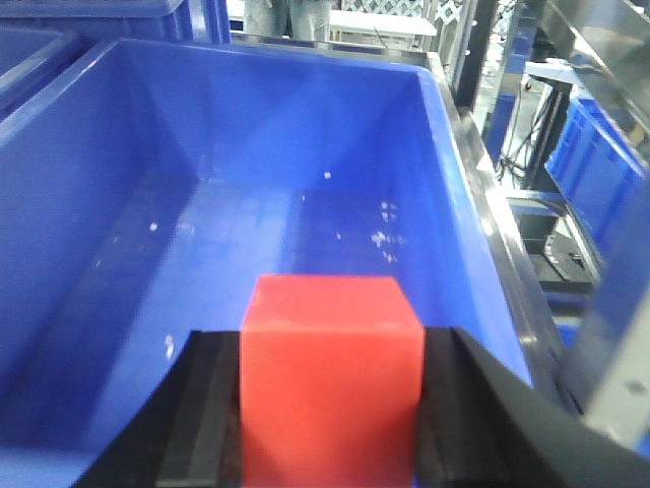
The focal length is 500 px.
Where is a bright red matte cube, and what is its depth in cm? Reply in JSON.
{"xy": [331, 375], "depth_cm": 9.2}
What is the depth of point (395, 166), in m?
0.589
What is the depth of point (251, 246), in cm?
55.0
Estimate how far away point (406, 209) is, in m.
0.538
